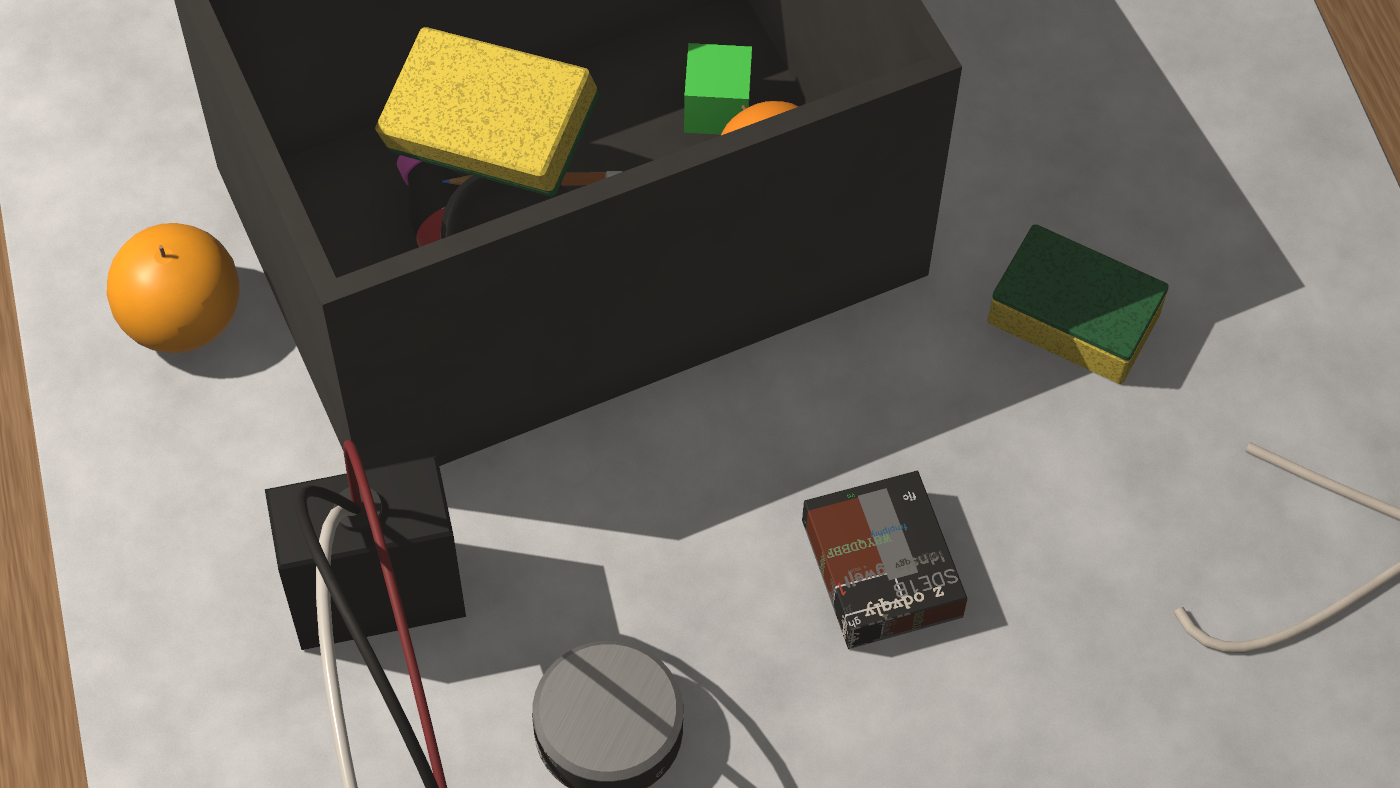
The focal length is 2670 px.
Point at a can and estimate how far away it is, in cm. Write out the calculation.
Pixel: (608, 717)
Endpoints: (532, 714), (682, 714)
Apparent span = 682 - 532 = 150 px
True span: about 8.4 cm
Distance = focal length * true span / apparent span = 2670 * 8.4 / 150 = 149.5 cm
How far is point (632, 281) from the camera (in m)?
1.530
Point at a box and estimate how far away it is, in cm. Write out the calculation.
Pixel: (883, 559)
Endpoints: (858, 486), (910, 631)
Apparent span = sqrt((910 - 858)^2 + (631 - 486)^2) = 154 px
True span: about 9.2 cm
Distance = focal length * true span / apparent span = 2670 * 9.2 / 154 = 159.5 cm
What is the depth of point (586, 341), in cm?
156.4
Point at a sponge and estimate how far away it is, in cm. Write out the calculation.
Pixel: (488, 111)
Endpoints: (395, 84), (581, 136)
Apparent span = sqrt((581 - 395)^2 + (136 - 84)^2) = 193 px
True span: about 11.8 cm
Distance = focal length * true span / apparent span = 2670 * 11.8 / 193 = 163.2 cm
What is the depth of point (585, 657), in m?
1.514
